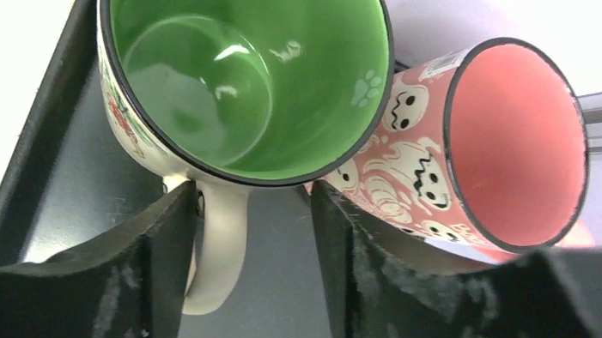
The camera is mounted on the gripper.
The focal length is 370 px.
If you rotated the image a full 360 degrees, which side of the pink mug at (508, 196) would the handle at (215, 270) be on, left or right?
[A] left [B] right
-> A
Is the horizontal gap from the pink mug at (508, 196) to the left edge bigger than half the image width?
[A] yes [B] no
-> A
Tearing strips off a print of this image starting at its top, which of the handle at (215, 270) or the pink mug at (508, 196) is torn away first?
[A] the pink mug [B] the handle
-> A
